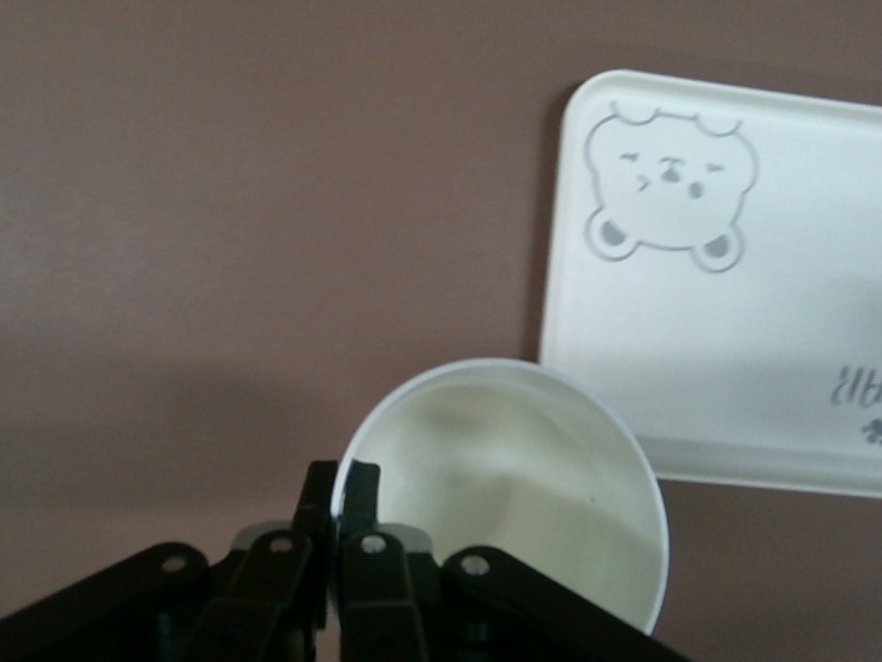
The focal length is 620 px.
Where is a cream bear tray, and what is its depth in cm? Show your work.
Pixel: (714, 296)
Opposite edges: (706, 479), (739, 90)
Size in the image = √((739 - 706)² + (479 - 90)²) = 390 px
True size ≈ 22.1 cm
Depth = focal length · true size / size in the image = 620 · 22.1 / 390 = 35.1 cm
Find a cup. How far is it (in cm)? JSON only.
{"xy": [496, 452], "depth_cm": 20.8}
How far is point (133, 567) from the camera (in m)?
0.110
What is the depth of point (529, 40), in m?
0.346
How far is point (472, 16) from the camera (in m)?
0.344
